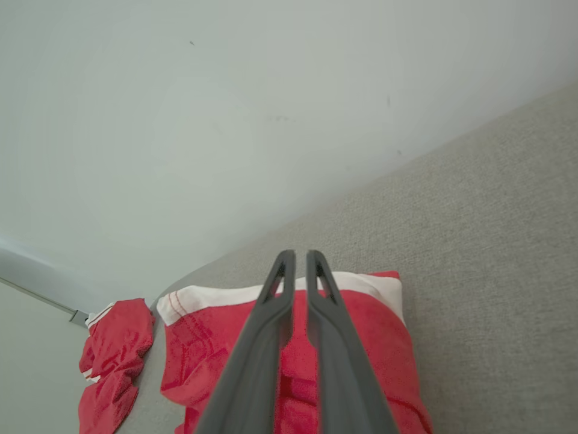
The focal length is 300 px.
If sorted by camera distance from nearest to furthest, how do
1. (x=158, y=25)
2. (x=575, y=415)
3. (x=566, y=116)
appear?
(x=575, y=415) → (x=566, y=116) → (x=158, y=25)

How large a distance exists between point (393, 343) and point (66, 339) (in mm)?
1163

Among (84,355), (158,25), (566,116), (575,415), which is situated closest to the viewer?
(575,415)

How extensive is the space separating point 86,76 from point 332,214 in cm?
46.7

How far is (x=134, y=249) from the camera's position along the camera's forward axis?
2.791ft

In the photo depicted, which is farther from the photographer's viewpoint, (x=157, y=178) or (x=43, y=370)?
(x=43, y=370)

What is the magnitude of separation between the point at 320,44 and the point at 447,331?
0.382 metres

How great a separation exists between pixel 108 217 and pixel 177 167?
28.5 centimetres

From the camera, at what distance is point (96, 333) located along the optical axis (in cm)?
50.7

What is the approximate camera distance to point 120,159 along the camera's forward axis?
618 mm

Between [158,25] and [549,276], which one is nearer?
[549,276]

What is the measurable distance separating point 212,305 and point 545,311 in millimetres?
189

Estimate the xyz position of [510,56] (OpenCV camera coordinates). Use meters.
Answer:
(0.290, -0.209, 0.362)

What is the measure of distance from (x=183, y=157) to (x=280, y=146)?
0.200m

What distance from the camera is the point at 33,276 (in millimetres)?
1039

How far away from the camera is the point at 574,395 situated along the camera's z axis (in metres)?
0.118

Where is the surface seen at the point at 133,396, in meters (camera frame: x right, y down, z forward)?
(-0.197, 0.228, 0.381)

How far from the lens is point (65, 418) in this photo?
86.1 cm

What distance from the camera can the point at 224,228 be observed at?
0.735 meters

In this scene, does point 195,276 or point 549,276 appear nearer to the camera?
point 549,276

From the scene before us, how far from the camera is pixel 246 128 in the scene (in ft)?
1.690

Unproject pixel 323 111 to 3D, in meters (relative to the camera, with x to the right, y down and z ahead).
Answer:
(0.055, -0.168, 0.468)

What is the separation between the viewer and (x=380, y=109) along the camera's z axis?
17.71 inches
